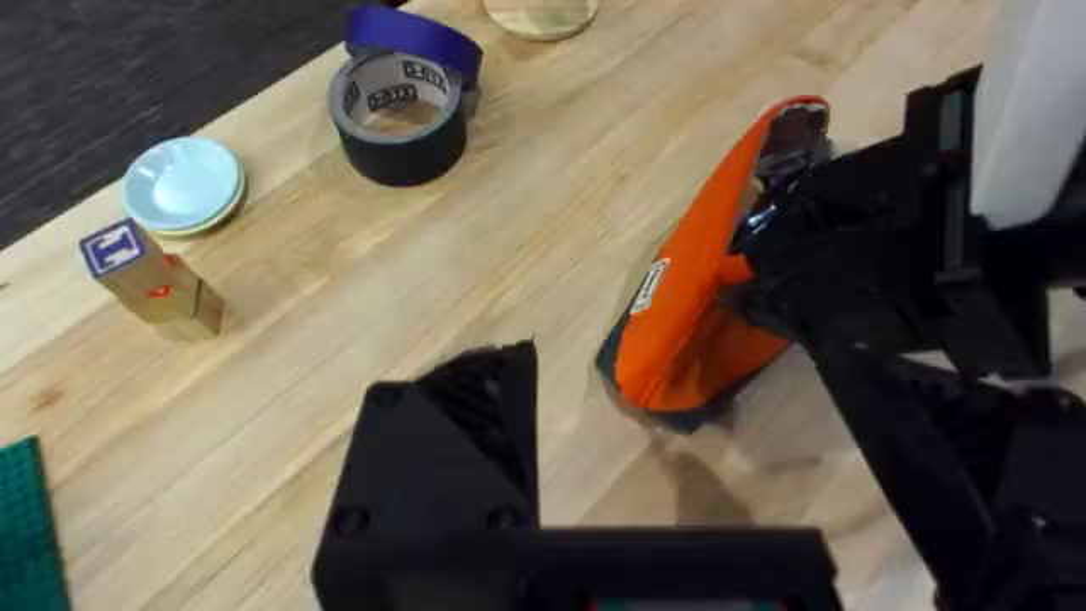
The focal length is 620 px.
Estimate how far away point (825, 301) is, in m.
0.237
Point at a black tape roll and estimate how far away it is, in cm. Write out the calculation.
Position in the image: (386, 78)
Endpoints: (333, 119), (465, 119)
Span in the image = 465 - 333 = 132 px
Actual span: about 9.1 cm
Distance from the camera = focal length * actual span / span in the image = 620 * 9.1 / 132 = 42.7 cm
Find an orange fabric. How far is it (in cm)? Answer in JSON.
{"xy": [691, 348], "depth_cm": 33.2}
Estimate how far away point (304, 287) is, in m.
0.421
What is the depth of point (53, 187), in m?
1.489
